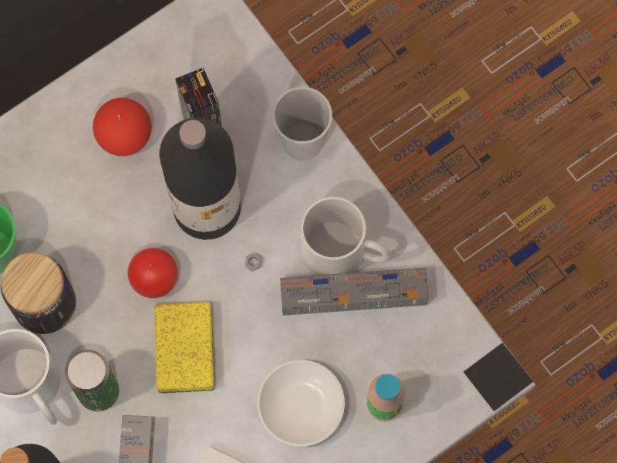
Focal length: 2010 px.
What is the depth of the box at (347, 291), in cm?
254.0
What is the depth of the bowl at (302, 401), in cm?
249.5
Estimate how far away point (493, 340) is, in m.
2.548
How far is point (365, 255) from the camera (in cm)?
254.6
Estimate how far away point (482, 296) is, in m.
3.261
